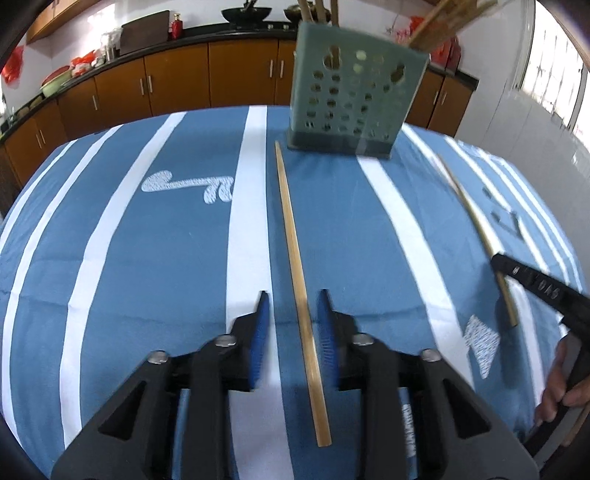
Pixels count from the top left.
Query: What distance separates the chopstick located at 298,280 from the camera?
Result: 13.8 cm, roughly.
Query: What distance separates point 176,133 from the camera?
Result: 25.5 cm, roughly.
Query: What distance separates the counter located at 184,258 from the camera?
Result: 14.3 cm, roughly.
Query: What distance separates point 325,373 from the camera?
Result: 10.8 cm, roughly.
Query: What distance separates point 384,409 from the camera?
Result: 4.6 cm, roughly.
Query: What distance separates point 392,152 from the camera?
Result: 27.1 cm, roughly.
